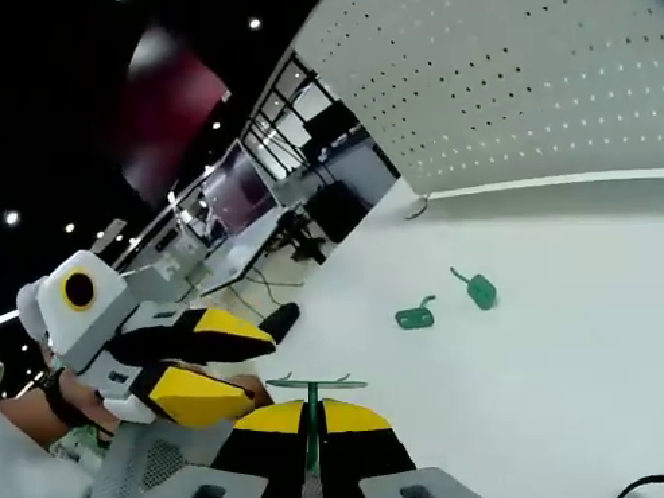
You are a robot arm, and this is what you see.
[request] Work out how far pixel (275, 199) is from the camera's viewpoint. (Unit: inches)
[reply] roughly 29.7in
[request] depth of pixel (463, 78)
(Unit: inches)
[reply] roughly 11.1in
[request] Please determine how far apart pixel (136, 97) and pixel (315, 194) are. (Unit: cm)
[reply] roughly 225.6cm
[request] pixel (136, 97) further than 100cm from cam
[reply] no
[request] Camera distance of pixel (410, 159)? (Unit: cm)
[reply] roughly 46.5cm
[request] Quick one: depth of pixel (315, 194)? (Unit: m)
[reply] roughly 2.821m
